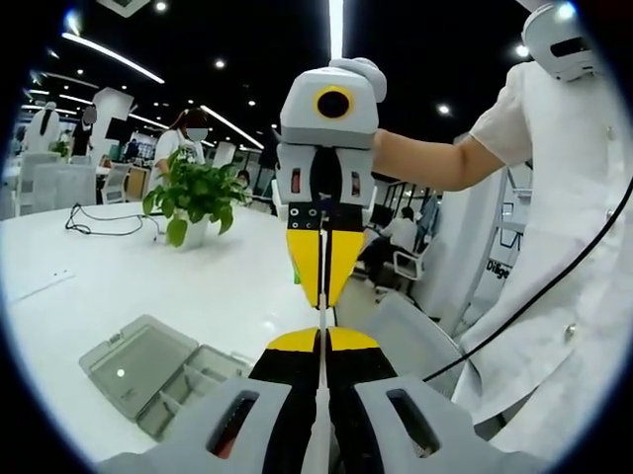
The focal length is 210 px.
So how much further back is the surface at [414, 254] than the surface at [239, 224], then?
Options: 24.2 inches | 57.5 inches | 37.3 inches
57.5 inches
Has the surface at [355, 248] got more than 10 inches of space between it and the camera?
Options: Yes | No
No
Checking: how far is the surface at [210, 328] from my camera right now?
Options: 22.3 inches | 11.8 inches
11.8 inches
How far does the surface at [161, 280] lie from the point of view of this shot?
Options: 2.0 inches | 14.2 inches | 3.9 inches | 7.4 inches
14.2 inches
the depth at the surface at [145, 246]?
Options: 18.2 inches | 33.3 inches
18.2 inches
What is the depth value of the surface at [373, 188]?
Options: 31.2 inches | 17.8 inches | 5.8 inches | 10.2 inches
5.8 inches
